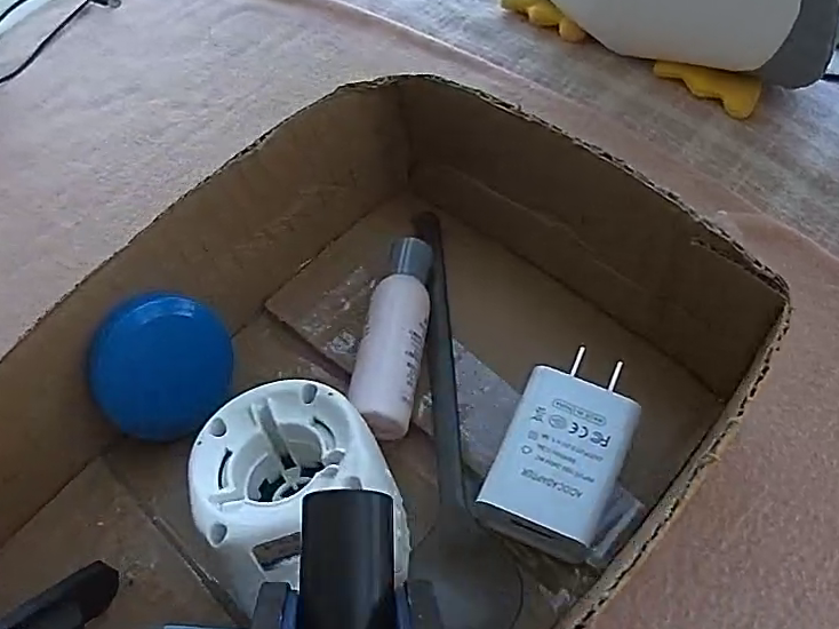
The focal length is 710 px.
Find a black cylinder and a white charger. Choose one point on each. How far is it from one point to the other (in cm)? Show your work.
Black cylinder: at (350, 598), depth ~ 11.7 cm
White charger: at (566, 444), depth ~ 19.3 cm
Offset in the image plane ~ 6.6 cm
Depth offset = 19.3 - 11.7 = 7.6 cm
Total distance = sqrt(offset in the image plane**2 + depth offset**2) = sqrt(6.6**2 + 7.6**2) = 10.1 cm
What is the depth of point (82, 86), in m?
0.39
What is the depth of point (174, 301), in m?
0.23
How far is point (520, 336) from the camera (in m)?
0.24
